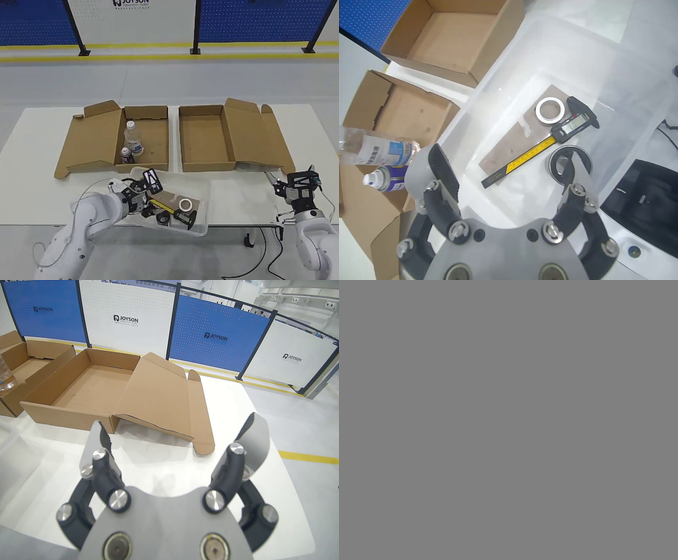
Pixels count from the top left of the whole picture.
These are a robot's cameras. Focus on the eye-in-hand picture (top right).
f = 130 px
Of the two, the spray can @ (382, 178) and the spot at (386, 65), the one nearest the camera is the spray can @ (382, 178).
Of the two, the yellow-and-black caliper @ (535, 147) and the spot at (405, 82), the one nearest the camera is the yellow-and-black caliper @ (535, 147).
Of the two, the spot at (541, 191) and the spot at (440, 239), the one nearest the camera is the spot at (541, 191).
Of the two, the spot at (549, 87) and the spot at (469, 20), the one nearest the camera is the spot at (549, 87).
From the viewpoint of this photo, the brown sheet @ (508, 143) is 24.9 cm away.
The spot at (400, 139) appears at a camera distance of 25.5 cm.
